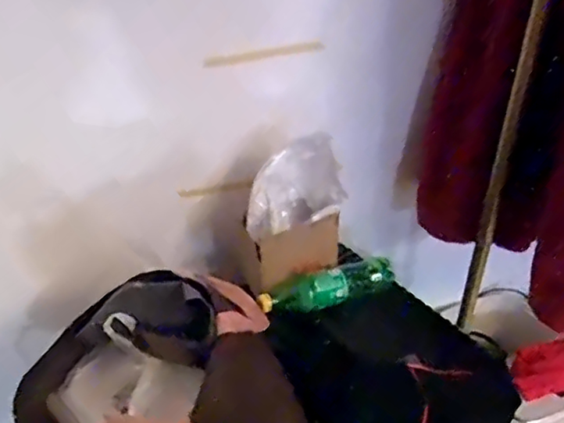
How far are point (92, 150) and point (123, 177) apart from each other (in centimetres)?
6.2

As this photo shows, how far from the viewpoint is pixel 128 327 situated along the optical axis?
2.255 ft

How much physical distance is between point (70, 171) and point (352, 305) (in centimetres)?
46.1

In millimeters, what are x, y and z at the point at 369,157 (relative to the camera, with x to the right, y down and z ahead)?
(140, -87, 952)

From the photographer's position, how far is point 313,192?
0.835 m

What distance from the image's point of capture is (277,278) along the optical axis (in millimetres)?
862

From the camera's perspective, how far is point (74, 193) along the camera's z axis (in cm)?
88.8

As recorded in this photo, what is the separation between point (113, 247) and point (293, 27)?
42.6cm

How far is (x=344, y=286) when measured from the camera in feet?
2.843

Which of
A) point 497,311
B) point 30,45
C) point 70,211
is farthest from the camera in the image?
point 497,311

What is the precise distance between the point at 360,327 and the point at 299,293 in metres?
0.101

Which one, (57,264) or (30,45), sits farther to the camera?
(57,264)

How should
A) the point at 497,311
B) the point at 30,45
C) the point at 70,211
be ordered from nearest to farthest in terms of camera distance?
1. the point at 30,45
2. the point at 70,211
3. the point at 497,311

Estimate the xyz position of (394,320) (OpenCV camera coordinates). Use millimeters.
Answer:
(163, 158, 863)

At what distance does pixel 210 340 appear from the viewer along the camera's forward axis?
66.0 centimetres

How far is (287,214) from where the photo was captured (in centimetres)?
86.8

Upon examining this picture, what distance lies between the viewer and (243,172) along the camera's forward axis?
900mm

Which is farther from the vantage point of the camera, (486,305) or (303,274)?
(486,305)

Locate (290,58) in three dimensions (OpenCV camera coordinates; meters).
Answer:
(0.013, -0.223, 0.860)

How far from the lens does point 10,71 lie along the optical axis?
81.3cm

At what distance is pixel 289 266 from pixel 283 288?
33 millimetres

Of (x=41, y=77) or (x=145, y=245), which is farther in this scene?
(x=145, y=245)

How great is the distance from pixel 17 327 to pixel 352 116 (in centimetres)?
62.1
